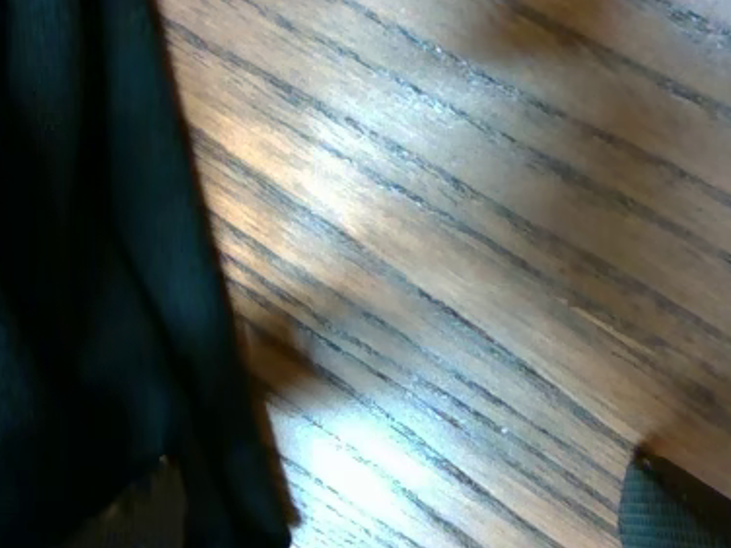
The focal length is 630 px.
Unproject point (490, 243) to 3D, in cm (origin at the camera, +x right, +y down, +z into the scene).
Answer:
(1.8, -0.4, 8.8)

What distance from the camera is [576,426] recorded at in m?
0.094

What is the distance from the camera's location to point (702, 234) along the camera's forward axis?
8.0 cm

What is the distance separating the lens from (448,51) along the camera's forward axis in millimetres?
81

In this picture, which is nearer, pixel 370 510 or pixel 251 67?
pixel 251 67

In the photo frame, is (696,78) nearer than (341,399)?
Yes

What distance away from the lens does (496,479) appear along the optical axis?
0.333 feet

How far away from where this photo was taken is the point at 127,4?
0.089m

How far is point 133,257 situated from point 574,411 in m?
0.073

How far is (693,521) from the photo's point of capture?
2.82 inches

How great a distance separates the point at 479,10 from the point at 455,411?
59 millimetres

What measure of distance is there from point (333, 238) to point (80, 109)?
0.137 feet

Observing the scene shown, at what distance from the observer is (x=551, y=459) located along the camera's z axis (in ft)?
0.320

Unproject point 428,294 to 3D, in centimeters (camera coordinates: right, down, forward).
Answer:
(1.0, 0.3, 9.3)

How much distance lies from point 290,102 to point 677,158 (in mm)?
52

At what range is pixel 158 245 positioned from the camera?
0.329 ft

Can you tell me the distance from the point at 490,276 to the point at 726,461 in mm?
44

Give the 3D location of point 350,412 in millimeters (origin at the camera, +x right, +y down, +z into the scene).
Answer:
(-2, 23, 105)

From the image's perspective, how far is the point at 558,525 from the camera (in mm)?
101

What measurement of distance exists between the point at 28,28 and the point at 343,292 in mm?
58

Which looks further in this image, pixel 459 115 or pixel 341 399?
pixel 341 399
